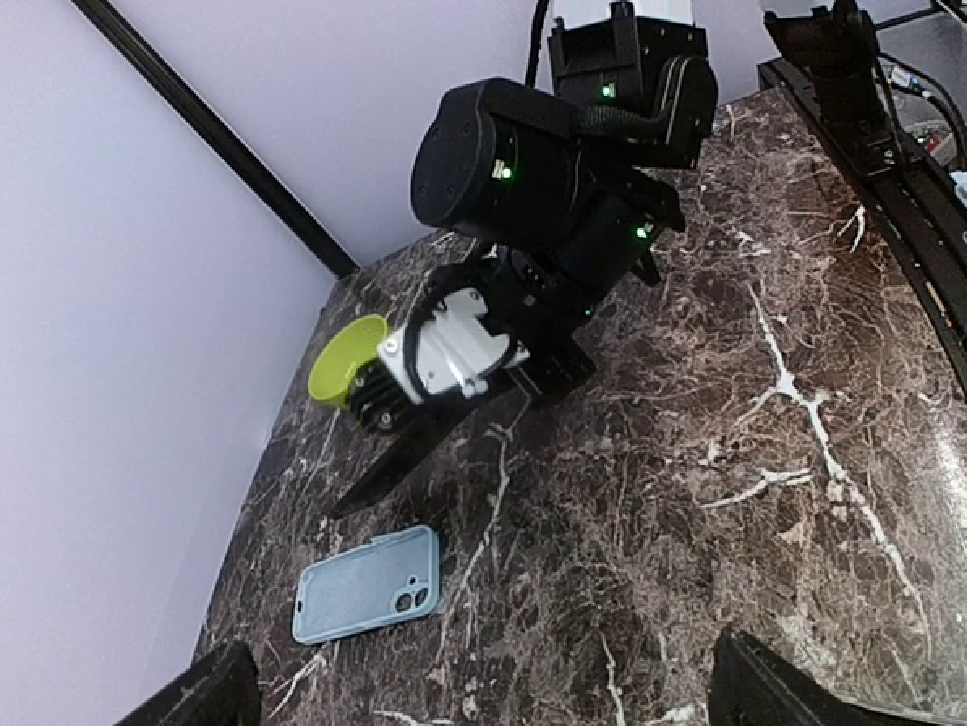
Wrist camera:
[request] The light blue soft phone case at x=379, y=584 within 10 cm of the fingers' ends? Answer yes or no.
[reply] No.
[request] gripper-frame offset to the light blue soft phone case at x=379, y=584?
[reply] Left: 7.8 cm / down: 23.0 cm / forward: 25.5 cm.
